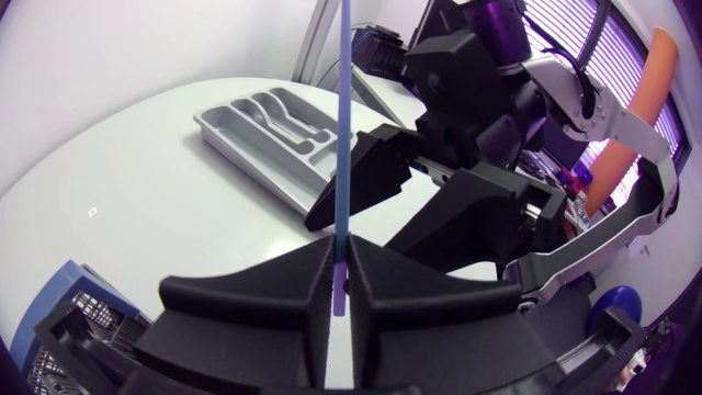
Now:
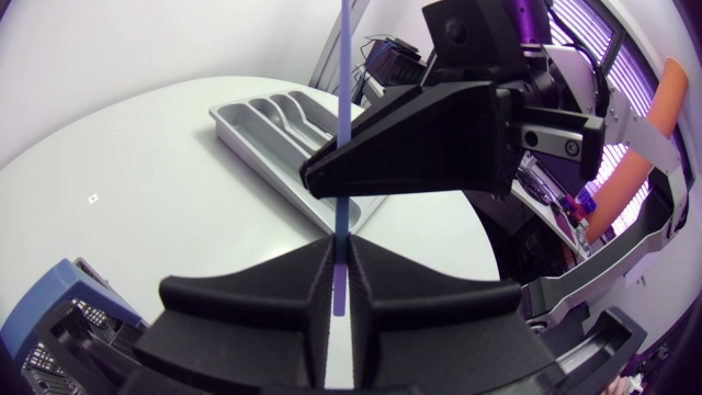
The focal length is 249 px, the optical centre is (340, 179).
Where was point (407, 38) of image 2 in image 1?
[388, 24]
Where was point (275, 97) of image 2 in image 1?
[257, 95]
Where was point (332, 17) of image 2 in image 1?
[308, 12]
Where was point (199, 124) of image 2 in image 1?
[185, 130]
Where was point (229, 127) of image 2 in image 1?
[214, 131]
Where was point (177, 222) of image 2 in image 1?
[172, 225]
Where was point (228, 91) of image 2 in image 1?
[212, 95]
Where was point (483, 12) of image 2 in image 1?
moved
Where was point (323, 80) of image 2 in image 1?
[305, 73]
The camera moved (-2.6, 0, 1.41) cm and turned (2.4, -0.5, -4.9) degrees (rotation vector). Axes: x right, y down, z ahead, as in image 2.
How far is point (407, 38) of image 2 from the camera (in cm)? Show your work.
Match in image 1: (388, 24)
Lens distortion: too large to triangulate
Depth by eye ≈ 175.9 cm
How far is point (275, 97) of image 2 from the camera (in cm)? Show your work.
Match in image 1: (257, 95)
Lens distortion: too large to triangulate
Depth by eye ≈ 57.3 cm
